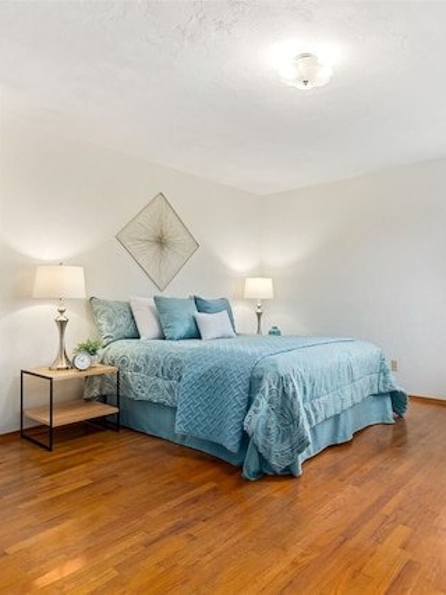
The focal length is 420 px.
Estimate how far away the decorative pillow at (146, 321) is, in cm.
379.9
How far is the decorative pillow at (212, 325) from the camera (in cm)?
390.3
